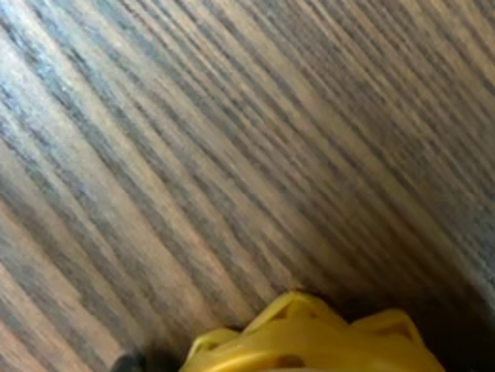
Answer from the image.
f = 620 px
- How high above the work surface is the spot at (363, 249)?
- approx. 0.000 m
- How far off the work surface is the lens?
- approx. 0.082 m
